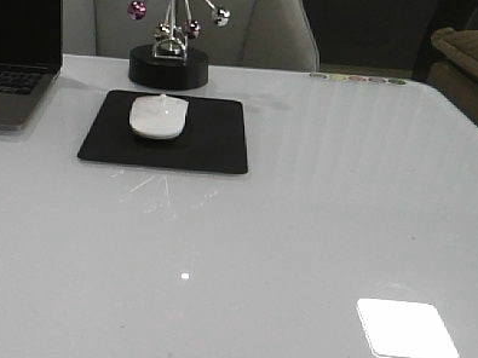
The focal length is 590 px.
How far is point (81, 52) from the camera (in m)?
0.97
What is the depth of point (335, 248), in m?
0.46
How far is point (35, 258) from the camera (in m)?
0.42
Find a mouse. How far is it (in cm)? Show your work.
Pixel: (156, 116)
Opposite edges: (131, 112), (185, 121)
Size in pixels = √((185 - 131)² + (121 - 112)²) = 55 px
True size ≈ 5.7 cm
Depth = focal length · true size / size in pixels = 590 · 5.7 / 55 = 61.1 cm
